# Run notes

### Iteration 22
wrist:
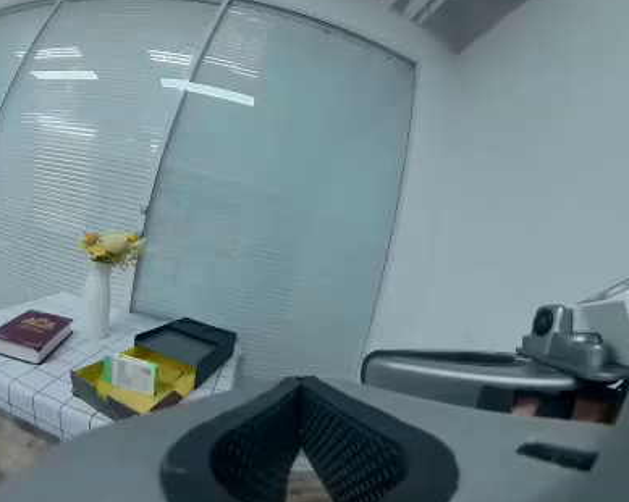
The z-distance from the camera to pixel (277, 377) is 1018 millimetres.
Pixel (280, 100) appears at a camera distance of 1019 millimetres.

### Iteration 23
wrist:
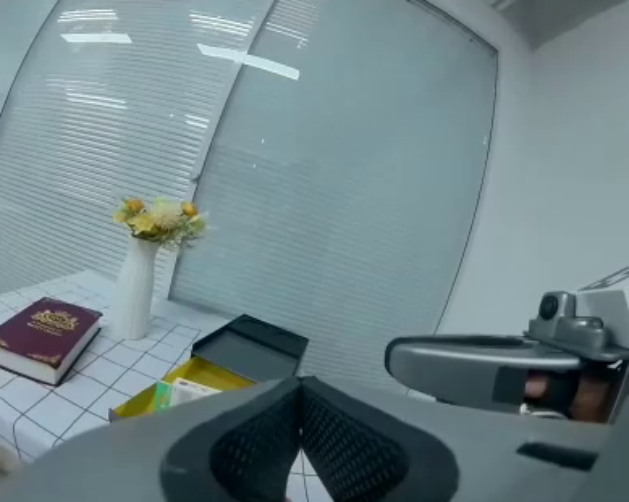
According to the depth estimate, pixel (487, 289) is 879 millimetres from the camera.
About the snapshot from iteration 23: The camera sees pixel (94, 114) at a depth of 654 millimetres.
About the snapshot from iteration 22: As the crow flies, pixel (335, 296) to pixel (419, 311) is 444 millimetres.
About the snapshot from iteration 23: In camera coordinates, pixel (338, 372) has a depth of 917 millimetres.
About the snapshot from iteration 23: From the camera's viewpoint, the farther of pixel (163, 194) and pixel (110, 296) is pixel (163, 194).
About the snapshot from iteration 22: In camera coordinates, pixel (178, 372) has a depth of 534 millimetres.
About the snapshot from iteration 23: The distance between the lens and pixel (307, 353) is 887 millimetres.
